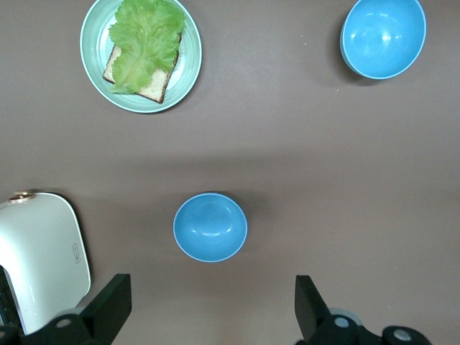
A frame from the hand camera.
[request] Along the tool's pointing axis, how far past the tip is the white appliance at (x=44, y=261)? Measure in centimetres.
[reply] 26.2 cm
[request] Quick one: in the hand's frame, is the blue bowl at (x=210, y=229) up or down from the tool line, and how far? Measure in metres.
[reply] down by 0.080 m
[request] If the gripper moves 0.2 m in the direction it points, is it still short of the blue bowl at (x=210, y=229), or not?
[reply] yes
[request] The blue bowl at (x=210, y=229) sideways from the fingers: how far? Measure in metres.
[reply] left by 0.034 m
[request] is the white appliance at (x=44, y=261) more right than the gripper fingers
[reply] no
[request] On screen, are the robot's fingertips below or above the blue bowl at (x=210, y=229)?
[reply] below
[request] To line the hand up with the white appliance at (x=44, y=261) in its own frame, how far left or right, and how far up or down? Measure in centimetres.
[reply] left by 28.6 cm, then down by 9.7 cm
